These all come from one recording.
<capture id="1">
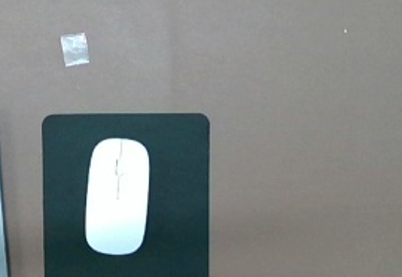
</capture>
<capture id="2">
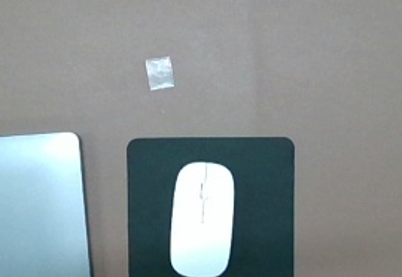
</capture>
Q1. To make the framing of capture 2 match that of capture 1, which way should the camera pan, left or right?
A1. Right

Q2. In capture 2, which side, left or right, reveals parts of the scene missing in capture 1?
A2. Left

